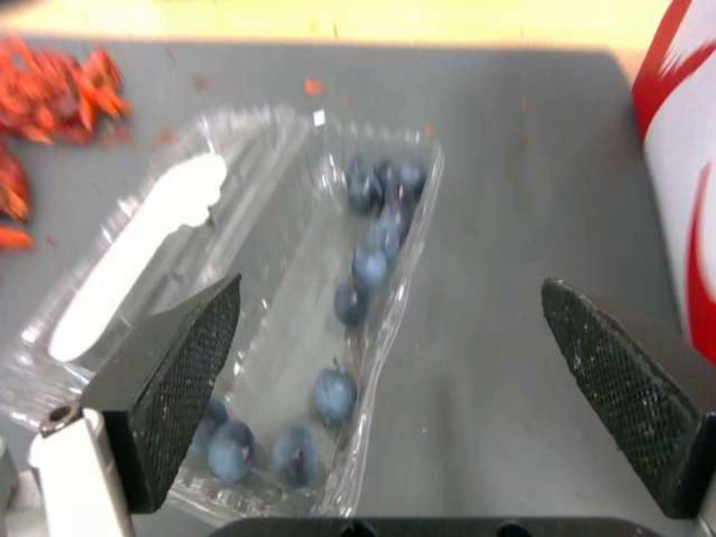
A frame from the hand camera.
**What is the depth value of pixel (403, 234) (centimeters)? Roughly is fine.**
24 cm

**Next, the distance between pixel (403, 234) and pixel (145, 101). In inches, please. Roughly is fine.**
11 in

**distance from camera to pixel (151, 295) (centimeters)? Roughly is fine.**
22 cm

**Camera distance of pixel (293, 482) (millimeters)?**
163 mm

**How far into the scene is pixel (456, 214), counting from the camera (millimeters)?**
249 mm

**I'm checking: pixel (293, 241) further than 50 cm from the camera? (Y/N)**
N

